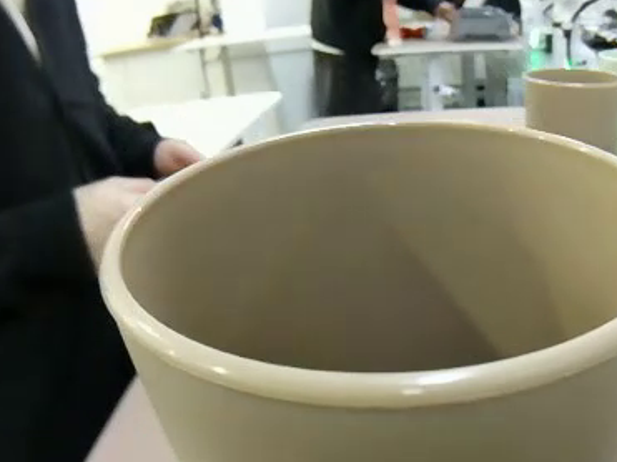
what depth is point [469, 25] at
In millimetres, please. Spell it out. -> Two thousand two hundred eighty-two millimetres.
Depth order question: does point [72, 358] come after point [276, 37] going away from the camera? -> No.
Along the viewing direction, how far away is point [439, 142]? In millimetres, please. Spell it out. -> One hundred fourteen millimetres.
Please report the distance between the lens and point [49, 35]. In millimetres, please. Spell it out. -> Five hundred seventy-six millimetres.
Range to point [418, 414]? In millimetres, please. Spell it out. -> Fifty-three millimetres.
